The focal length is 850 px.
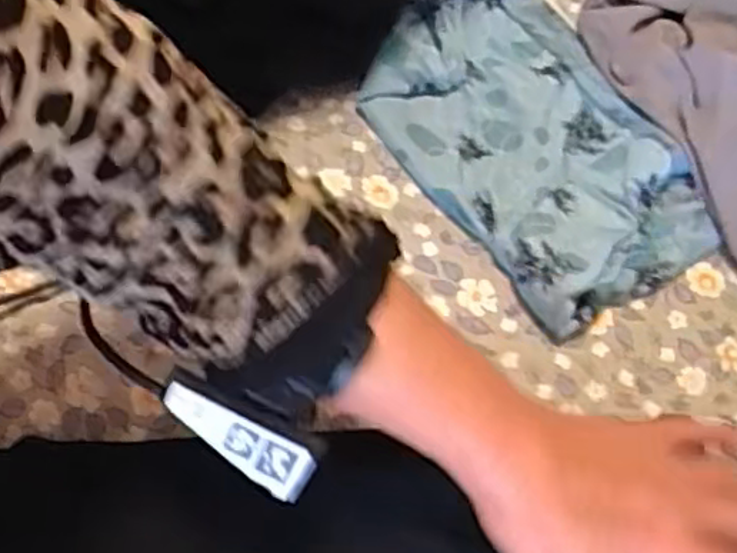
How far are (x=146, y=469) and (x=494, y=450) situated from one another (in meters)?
0.17

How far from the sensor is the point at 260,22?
0.48 m

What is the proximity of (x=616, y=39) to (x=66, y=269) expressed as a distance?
0.38 m

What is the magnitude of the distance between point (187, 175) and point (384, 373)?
10.6 cm

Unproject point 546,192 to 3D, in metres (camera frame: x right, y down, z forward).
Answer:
(0.100, -0.047, 0.490)

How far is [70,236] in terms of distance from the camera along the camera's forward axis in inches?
11.80

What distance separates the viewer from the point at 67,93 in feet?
0.85

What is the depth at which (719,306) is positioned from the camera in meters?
0.48

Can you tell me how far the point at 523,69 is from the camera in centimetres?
54.4

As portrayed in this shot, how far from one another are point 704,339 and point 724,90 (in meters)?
0.15

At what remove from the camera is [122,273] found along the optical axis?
0.31 meters

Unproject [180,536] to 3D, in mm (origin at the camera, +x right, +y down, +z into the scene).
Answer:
(-87, 120, 382)

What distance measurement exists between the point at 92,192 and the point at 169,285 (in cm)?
4.3

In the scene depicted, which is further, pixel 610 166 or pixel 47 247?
pixel 610 166

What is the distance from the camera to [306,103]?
0.53m

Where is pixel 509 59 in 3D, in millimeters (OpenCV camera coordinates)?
(88, -136, 550)

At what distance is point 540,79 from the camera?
53.7cm

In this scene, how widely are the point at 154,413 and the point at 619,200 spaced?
0.926ft

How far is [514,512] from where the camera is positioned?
34.0cm

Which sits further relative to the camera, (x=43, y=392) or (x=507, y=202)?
(x=507, y=202)

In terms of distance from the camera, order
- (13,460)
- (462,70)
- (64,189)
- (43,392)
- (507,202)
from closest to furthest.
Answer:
(64,189)
(13,460)
(43,392)
(507,202)
(462,70)

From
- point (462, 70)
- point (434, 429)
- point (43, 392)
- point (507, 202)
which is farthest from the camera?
point (462, 70)

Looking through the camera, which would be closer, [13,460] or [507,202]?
[13,460]
